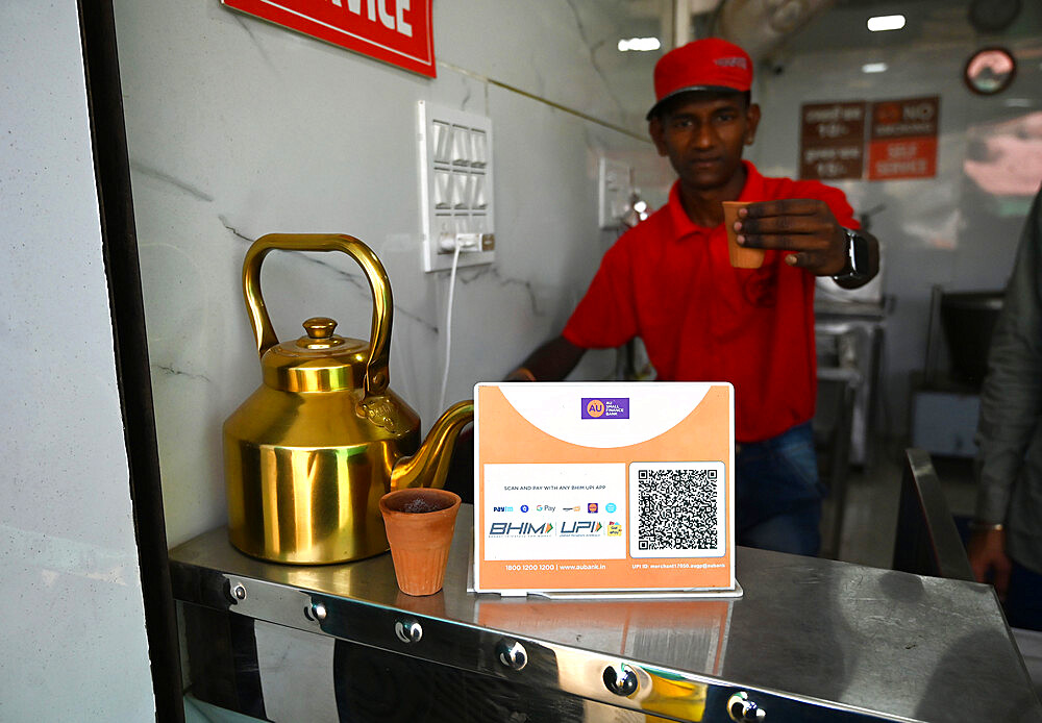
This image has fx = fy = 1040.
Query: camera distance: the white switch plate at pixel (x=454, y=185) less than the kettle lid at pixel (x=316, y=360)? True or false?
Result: false
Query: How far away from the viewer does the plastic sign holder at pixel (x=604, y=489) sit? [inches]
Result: around 35in
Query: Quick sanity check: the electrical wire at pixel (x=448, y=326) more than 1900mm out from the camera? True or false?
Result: false
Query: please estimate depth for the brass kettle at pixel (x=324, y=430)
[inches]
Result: around 35in
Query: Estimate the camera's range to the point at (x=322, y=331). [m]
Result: around 0.96m
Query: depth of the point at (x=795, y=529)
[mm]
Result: around 1538mm
